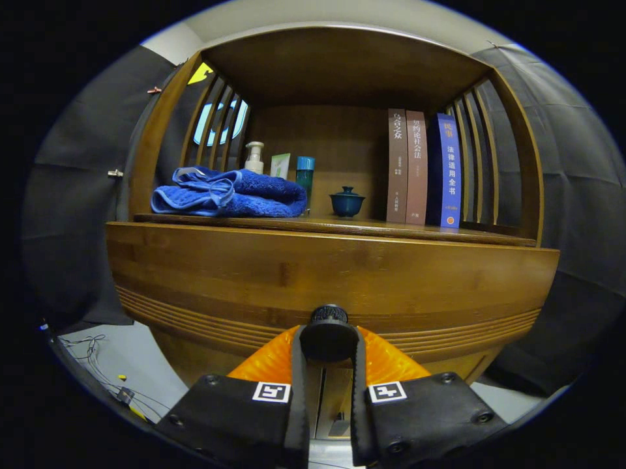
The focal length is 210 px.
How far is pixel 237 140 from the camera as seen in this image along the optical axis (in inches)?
19.87

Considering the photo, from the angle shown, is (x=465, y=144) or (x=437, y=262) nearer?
(x=437, y=262)

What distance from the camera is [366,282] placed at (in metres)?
0.17

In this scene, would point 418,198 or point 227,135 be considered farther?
point 227,135

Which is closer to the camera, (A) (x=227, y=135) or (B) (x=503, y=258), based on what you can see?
(B) (x=503, y=258)

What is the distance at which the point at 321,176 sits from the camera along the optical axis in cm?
52.7

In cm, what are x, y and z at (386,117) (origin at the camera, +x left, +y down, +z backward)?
(-19.5, -38.2, -48.9)

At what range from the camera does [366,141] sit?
1.651 feet

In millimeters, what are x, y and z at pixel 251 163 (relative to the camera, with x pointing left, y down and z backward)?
(138, -179, -435)

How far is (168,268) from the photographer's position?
0.577 feet

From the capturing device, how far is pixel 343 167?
51.8 cm

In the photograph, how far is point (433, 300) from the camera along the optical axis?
0.16m

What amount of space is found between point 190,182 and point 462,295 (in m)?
0.34

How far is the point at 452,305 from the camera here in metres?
0.15

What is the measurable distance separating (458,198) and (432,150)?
0.13m

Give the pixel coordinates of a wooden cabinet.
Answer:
(327, 273)

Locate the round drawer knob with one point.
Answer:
(328, 326)

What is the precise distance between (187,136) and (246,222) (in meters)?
0.27

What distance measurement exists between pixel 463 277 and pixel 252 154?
1.531ft
